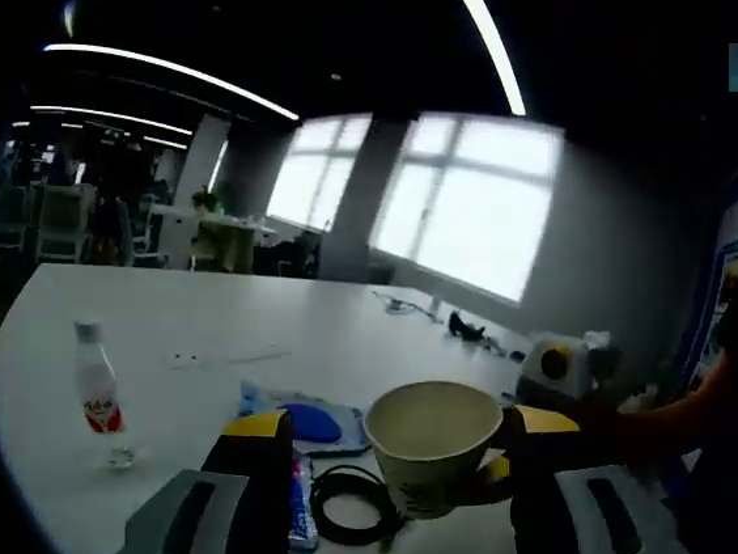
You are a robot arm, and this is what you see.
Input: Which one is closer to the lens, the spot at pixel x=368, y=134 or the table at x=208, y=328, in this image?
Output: The table at x=208, y=328 is nearer.
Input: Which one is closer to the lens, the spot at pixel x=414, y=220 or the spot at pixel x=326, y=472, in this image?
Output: The spot at pixel x=326, y=472 is nearer.
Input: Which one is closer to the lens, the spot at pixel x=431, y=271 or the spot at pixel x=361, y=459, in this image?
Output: The spot at pixel x=361, y=459 is nearer.
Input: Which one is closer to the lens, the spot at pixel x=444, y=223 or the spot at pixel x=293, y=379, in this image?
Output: The spot at pixel x=293, y=379 is nearer.
